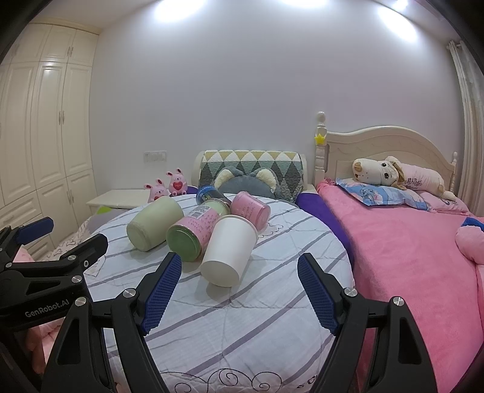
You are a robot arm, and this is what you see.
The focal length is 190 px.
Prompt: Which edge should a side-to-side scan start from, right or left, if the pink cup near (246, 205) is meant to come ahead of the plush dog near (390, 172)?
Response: left

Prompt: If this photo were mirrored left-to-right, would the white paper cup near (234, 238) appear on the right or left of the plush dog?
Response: right

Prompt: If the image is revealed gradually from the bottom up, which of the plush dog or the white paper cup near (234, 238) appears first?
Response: the white paper cup

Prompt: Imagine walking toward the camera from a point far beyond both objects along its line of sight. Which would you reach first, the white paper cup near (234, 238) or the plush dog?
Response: the plush dog

